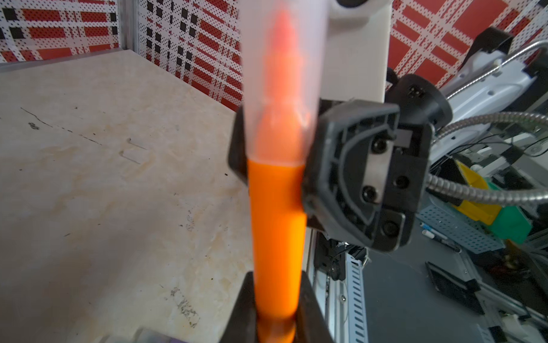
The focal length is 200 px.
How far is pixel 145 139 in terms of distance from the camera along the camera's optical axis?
0.44 metres

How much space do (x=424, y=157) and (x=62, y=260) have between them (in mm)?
396

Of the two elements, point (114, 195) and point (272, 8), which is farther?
point (114, 195)

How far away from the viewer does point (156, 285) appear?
0.934 ft

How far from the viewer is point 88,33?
554mm

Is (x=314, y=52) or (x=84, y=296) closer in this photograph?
(x=314, y=52)

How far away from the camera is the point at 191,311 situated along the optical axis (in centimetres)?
28.2

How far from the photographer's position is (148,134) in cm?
45.0

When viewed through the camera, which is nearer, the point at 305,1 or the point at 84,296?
the point at 305,1

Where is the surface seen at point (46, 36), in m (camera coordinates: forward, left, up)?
(0.480, 0.543, 0.301)

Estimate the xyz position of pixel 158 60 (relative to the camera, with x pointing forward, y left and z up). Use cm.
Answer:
(69.0, 39.5, 35.8)

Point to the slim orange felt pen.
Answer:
[278,227]

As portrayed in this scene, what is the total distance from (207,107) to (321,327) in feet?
2.06

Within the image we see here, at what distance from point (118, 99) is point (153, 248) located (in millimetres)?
370

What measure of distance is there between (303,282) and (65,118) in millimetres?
530

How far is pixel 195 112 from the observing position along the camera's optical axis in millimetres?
568

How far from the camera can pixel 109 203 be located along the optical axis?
1.068 ft

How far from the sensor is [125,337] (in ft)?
0.79
